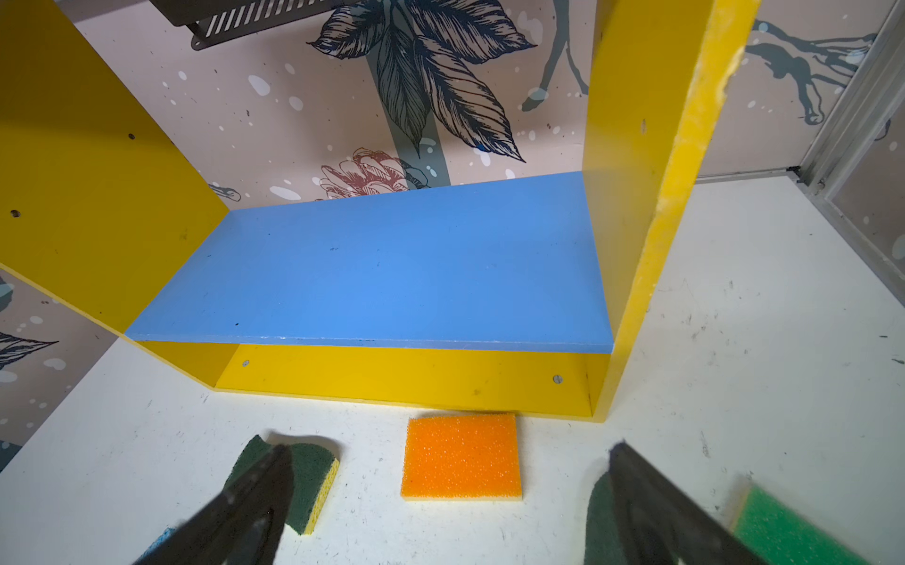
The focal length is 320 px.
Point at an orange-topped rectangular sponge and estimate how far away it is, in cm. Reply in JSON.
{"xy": [460, 450], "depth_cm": 31.6}
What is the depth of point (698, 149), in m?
0.12
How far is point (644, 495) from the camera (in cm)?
7.8
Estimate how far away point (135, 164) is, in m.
0.36
